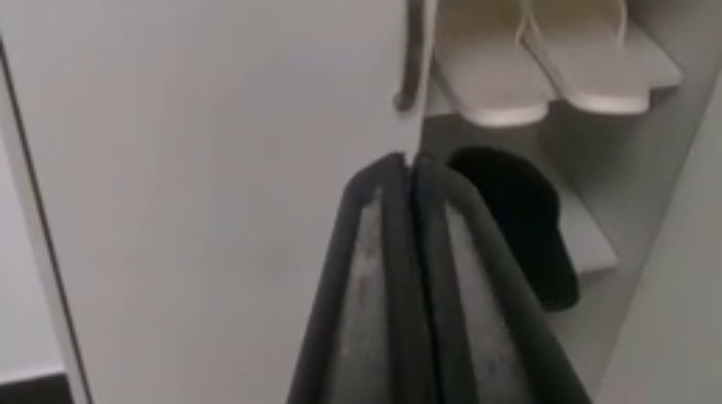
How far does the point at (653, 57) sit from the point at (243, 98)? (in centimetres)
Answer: 35.2 centimeters.
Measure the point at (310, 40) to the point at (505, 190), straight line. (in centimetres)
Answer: 39.0 centimeters.
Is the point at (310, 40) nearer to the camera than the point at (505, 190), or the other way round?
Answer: The point at (310, 40).
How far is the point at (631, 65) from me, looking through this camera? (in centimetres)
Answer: 66.4 centimeters.
